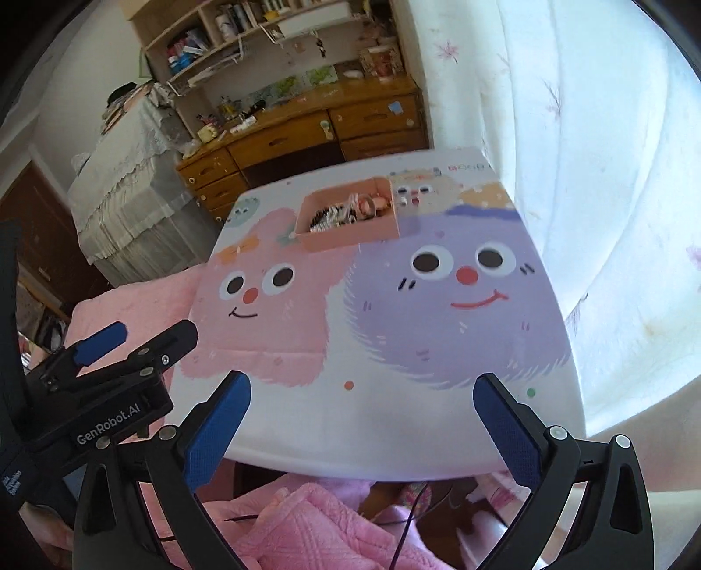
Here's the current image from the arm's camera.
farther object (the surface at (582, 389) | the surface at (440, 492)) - The surface at (440, 492)
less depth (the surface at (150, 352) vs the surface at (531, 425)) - The surface at (531, 425)
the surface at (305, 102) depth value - 36.1 in
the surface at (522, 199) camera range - 14.9 in
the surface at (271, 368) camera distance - 14.9 in
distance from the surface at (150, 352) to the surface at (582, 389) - 16.7 in
